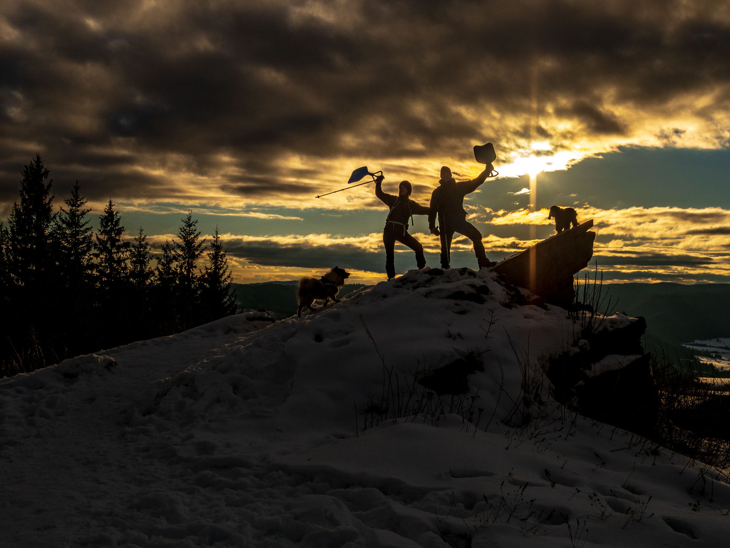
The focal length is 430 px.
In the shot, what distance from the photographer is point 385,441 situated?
14.5ft

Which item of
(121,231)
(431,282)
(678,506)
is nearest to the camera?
(678,506)

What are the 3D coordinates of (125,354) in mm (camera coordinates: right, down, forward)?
(-4759, 1613, 8769)

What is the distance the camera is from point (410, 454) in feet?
13.7

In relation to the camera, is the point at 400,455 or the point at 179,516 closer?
the point at 179,516

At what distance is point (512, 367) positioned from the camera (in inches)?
247

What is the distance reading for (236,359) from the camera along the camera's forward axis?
6914 millimetres

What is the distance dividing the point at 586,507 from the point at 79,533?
12.8ft

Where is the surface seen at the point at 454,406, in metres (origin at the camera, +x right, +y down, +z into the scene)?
(1.16, 1.72, 5.57)

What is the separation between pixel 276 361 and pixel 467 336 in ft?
9.81

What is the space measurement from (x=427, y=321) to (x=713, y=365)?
6488 mm

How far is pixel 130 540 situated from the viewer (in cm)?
310

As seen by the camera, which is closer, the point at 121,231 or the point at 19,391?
the point at 19,391

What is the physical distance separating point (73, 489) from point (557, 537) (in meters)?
4.08

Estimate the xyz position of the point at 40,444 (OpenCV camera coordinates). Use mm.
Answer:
(-3724, 1958, 5090)

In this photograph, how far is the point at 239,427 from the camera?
5409 mm

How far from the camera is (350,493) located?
12.0ft

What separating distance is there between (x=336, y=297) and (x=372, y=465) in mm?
7409

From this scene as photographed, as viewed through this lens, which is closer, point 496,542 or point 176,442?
point 496,542

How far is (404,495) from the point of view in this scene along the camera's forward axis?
3636 millimetres

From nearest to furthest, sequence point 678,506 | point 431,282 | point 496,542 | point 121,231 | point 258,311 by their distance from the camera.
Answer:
point 496,542 < point 678,506 < point 431,282 < point 258,311 < point 121,231

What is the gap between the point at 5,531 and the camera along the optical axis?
10.7 ft

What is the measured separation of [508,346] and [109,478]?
531 centimetres
